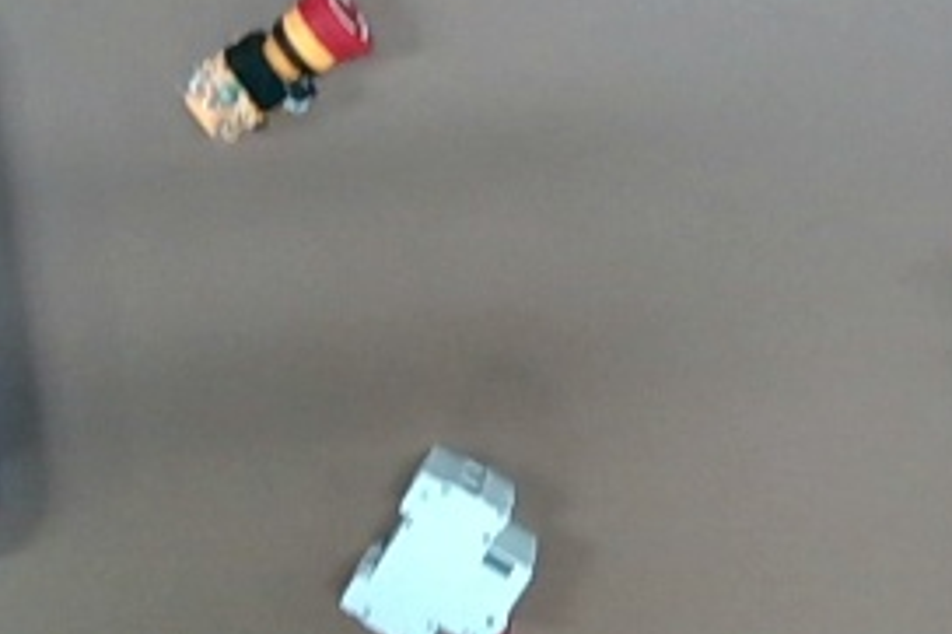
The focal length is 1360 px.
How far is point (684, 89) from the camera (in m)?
0.600
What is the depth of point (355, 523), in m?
0.629
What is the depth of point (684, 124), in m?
0.603
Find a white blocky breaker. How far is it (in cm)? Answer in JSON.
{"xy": [449, 569], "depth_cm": 59.6}
